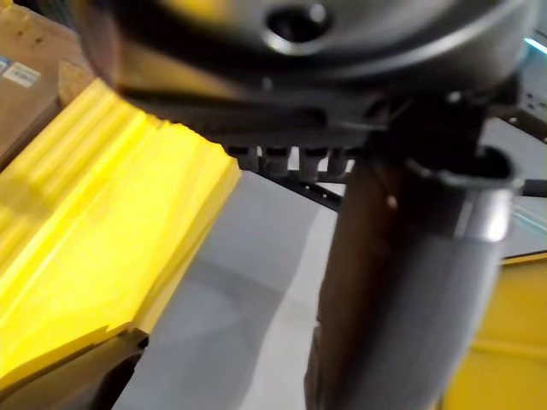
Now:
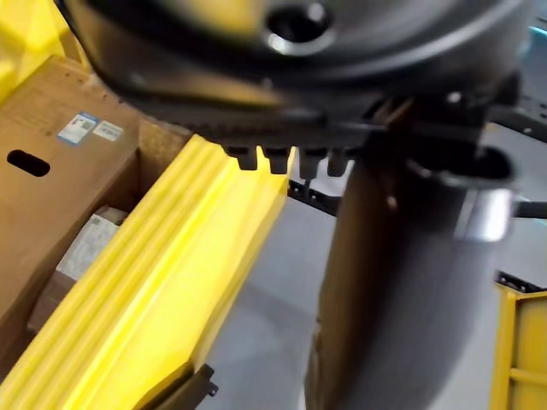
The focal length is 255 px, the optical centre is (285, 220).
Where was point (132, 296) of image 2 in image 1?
[8, 256]
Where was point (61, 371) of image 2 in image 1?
out of view
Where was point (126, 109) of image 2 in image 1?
[44, 50]
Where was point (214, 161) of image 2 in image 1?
hidden
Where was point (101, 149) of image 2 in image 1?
[12, 95]
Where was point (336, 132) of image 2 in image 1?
on the gripper
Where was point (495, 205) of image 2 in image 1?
on the gripper
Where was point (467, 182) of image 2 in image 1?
on the gripper
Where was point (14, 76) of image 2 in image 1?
out of view
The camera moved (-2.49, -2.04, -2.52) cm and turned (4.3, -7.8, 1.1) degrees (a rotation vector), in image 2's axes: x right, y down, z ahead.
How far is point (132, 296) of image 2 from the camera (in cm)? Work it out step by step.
Match in image 1: (8, 256)
Lens distortion: too large to triangulate
Depth by eye ≈ 18.5 cm
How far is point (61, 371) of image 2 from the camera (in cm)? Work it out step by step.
Match in image 1: out of view, so can't triangulate
Depth by eye ≈ 16.5 cm
